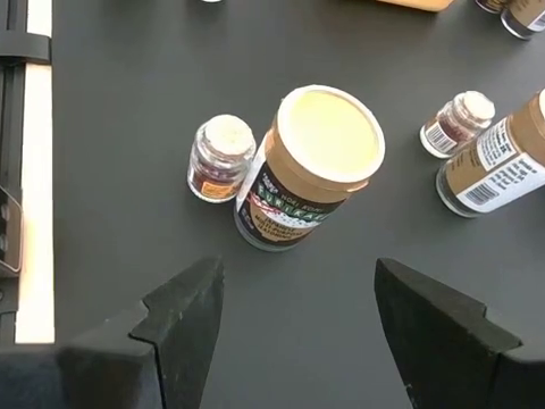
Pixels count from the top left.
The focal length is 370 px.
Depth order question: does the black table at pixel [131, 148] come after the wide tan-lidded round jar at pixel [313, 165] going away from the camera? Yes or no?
Yes.

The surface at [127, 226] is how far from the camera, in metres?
It's about 0.246 metres away.

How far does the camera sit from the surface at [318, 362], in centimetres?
I'd say 24.4 centimetres.

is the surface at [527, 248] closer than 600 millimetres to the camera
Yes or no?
Yes.

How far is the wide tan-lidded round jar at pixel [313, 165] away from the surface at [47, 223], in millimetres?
Around 176 millimetres.

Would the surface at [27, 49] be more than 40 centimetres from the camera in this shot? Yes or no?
No.

